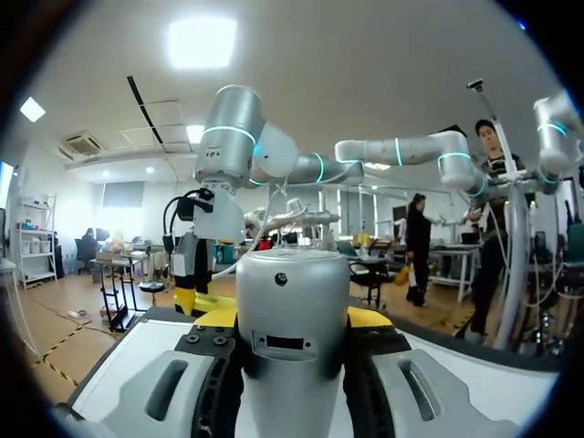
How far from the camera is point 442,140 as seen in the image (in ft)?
1.421

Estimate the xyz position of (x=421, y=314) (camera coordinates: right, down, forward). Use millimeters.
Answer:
(1564, 1114, 1867)

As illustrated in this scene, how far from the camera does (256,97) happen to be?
0.294 metres

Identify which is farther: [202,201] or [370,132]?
[370,132]

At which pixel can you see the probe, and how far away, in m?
(292, 319), 0.069 m

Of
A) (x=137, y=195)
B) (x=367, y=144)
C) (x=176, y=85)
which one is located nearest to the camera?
(x=367, y=144)

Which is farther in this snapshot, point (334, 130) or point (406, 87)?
point (334, 130)

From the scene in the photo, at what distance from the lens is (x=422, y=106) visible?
5.981 ft

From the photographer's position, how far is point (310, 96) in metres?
1.984

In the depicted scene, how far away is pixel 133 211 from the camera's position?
136.81 inches

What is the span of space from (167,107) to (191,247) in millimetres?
2676

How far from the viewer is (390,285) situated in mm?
3414

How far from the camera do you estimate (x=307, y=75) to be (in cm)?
161.2

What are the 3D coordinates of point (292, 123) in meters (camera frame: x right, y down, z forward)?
(-0.059, -1.543, 2.635)

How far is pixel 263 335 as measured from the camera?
0.232 feet

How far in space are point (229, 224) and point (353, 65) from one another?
82.58 inches

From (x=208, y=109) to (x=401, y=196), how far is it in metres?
4.902

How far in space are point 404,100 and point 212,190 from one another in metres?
2.687
